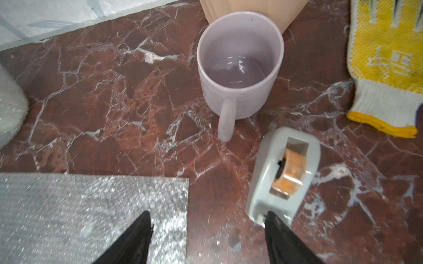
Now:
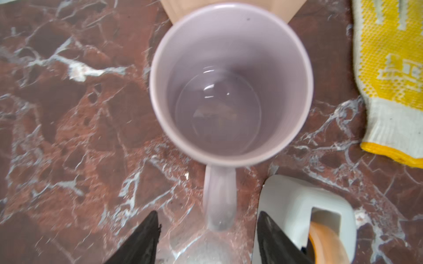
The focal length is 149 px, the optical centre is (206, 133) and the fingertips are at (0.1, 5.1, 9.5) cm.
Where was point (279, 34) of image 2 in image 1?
[269, 28]
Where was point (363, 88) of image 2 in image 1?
[352, 72]
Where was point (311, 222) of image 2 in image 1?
[286, 146]
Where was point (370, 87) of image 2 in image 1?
[357, 70]
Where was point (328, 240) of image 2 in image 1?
[295, 155]
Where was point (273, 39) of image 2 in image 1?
[266, 30]
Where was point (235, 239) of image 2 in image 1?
[239, 171]
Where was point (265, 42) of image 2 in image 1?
[262, 32]
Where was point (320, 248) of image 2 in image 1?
[289, 158]
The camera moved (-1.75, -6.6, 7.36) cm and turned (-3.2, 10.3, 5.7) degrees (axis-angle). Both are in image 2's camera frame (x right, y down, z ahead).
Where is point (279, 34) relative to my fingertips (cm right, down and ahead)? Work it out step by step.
In image 1: (269, 28)
Lens distortion: small
Without the rotation = (269, 28) rotated by (3.2, -10.3, -5.7) degrees = (231, 17)
Shift in x = 231 - 279 = -48 px
Pixels from centre = 231 - 206 = 25 px
Depth = (focal length * move right - pixels from centre * move ahead) / shift = (149 * (-1.75) - 25 * 7.36) / (-48) = (-260.75 - 184) / (-48) = -444.75 / (-48) = 9.3 cm
Right of the camera ~ 4.6 cm
Down from the camera ~ -5.8 cm
From the fingertips = (right, down, depth) - fingertips = (4.6, -5.8, 9.3) - (0.1, 5.1, 9.5) = (4.5, -10.9, -0.2) cm
Would closing now pinch that exact spot? no
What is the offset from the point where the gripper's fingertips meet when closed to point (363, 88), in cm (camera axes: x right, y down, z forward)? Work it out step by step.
In image 1: (352, 72)
Lens distortion: small
Without the rotation = (352, 72) rotated by (3.2, -10.3, -5.7) degrees = (304, 60)
Shift in x = 304 - 363 = -59 px
Pixels from centre = 304 - 206 = 98 px
Depth = (focal length * move right - pixels from centre * move ahead) / shift = (149 * (-1.75) - 98 * 7.36) / (-59) = (-260.75 - 721.28) / (-59) = -982.03 / (-59) = 16.6 cm
Right of the camera ~ 17.6 cm
Down from the camera ~ -4.6 cm
From the fingertips = (right, down, depth) - fingertips = (17.6, -4.6, 16.6) - (0.1, 5.1, 9.5) = (17.5, -9.7, 7.1) cm
Would closing now pinch that exact spot? no
